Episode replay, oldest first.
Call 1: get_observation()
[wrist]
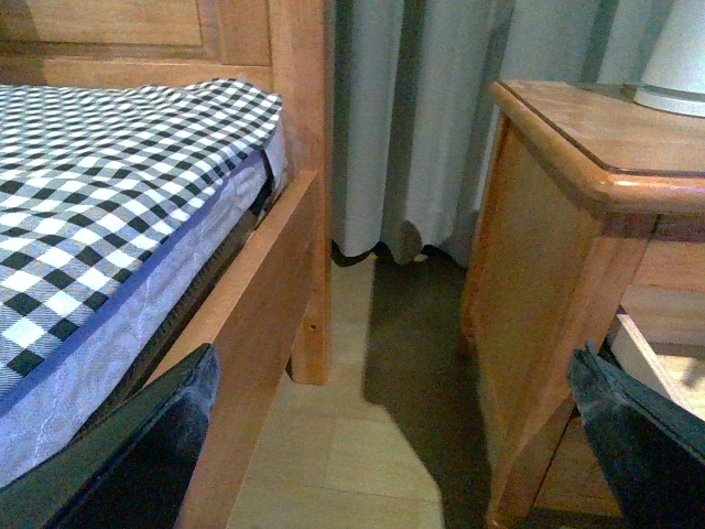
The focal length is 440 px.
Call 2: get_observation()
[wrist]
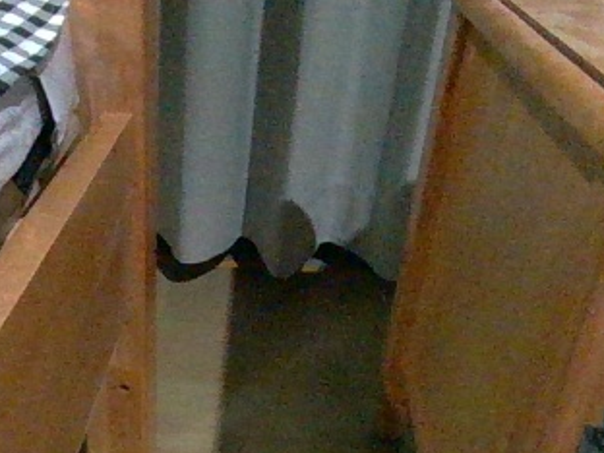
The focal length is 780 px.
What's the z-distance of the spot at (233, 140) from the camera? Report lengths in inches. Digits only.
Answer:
38.6
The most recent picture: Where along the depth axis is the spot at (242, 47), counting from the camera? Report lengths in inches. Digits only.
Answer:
36.3
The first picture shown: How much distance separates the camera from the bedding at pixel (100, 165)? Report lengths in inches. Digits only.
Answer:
11.3
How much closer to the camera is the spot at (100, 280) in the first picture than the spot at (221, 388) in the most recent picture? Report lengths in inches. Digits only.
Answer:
27.0
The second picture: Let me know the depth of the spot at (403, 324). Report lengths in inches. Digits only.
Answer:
29.5
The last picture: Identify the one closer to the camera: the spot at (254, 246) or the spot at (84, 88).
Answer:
spot at (84, 88)
